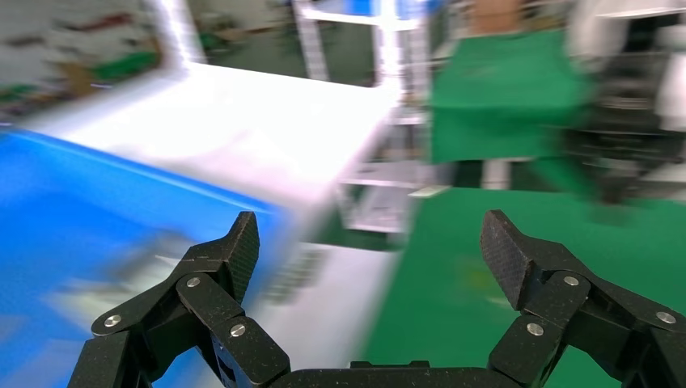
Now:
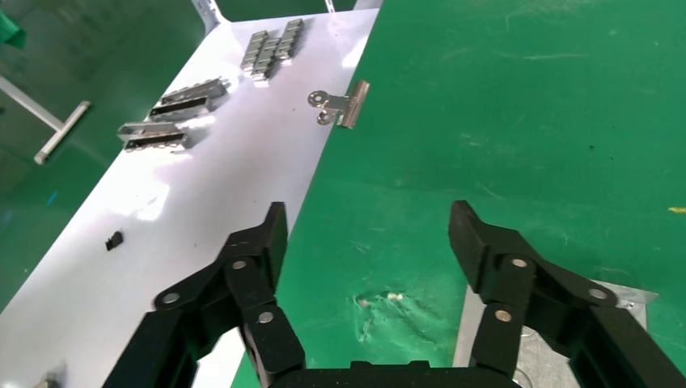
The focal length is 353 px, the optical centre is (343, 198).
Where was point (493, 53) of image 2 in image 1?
[477, 351]
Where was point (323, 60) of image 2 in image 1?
[339, 292]
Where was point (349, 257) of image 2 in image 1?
out of view
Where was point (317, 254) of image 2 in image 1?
out of view
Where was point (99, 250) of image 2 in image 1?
out of view
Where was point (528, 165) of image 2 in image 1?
out of view
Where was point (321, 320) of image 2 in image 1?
out of view
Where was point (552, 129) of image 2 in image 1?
out of view
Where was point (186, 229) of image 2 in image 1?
out of view
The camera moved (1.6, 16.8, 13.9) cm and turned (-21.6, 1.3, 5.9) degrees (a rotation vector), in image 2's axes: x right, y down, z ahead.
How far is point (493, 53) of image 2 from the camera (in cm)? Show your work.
Same point in image 1: (477, 351)
Lens distortion: small
Without the rotation = (477, 351) rotated by (21.6, -1.3, -5.9) degrees = (465, 196)
Disparity in y = 196 - 53 = 143 px
Pixels from centre = 196 - 198 = -2 px
Depth = (focal length × move down - pixels from centre × move ahead) / disparity = (353 × 16.8 - (-2) × 13.9) / 143 = (5930.4 - (-27.8)) / 143 = 5958.2 / 143 = 41.7 cm
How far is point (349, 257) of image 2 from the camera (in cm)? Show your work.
Same point in image 1: out of view, so can't triangulate
Estimated depth ≈ 31.9 cm
